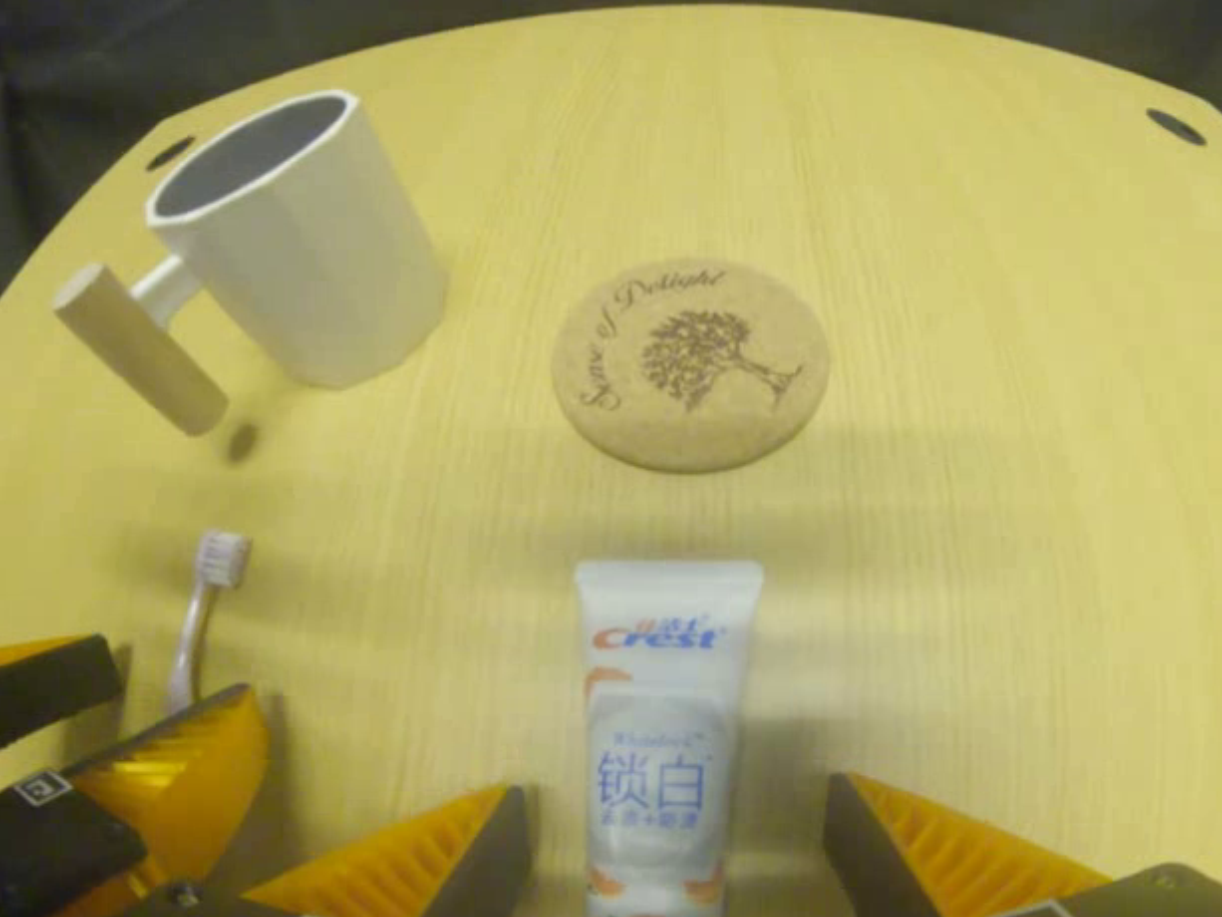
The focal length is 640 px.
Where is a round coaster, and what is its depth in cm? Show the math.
Location: (688, 361)
Edge pixels: (553, 365), (826, 365)
Apparent size = 826 - 553 = 273 px
Real size ≈ 8.5 cm
Depth = focal length × real size / apparent size = 640 × 8.5 / 273 = 19.9 cm
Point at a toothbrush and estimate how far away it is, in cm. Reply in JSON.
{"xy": [218, 551], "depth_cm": 17.3}
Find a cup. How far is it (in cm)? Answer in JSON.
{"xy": [280, 212], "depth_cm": 12.8}
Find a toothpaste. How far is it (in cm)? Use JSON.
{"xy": [660, 611], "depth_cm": 15.1}
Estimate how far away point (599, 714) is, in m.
0.140
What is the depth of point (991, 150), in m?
0.259
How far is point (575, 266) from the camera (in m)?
0.225
